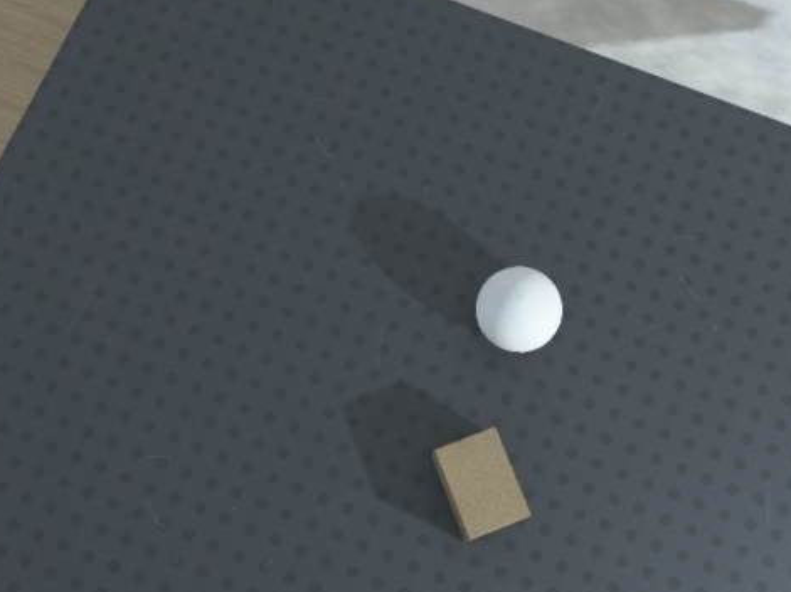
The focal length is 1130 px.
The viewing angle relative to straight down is 15°.
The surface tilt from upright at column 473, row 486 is 90°.
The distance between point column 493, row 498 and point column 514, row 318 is 136 mm.
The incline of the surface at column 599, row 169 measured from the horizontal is 0°.
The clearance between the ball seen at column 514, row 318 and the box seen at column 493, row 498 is 62 mm.
